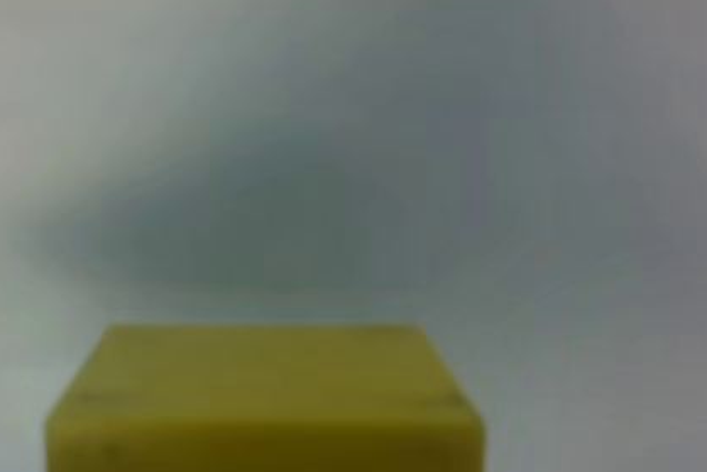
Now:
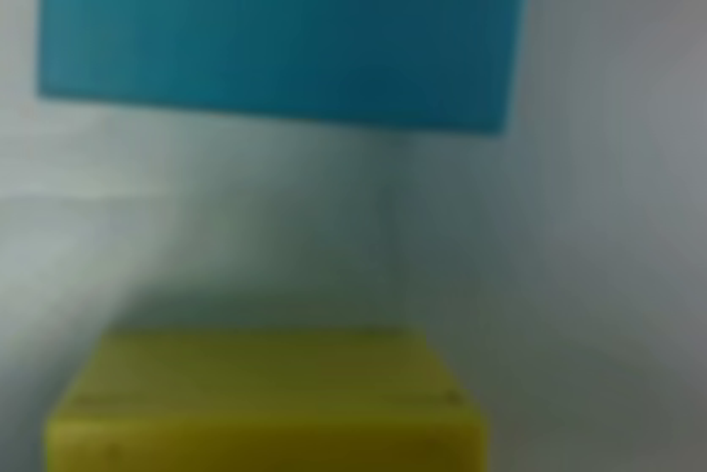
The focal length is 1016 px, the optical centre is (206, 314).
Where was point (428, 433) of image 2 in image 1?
moved
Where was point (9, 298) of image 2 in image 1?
out of view
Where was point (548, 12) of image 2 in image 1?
out of view
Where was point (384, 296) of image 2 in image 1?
out of view
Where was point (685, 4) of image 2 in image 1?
out of view
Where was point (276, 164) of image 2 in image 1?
out of view
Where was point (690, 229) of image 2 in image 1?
out of view
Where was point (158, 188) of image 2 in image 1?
out of view
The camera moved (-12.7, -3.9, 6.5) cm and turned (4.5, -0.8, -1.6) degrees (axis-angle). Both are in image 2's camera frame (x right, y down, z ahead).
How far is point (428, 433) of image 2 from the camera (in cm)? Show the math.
Match in image 1: it moved, so can't triangulate
Estimated depth ≈ 10.0 cm
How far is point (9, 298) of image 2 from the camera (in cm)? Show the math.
Match in image 1: out of view, so can't triangulate
Estimated depth ≈ 13.5 cm
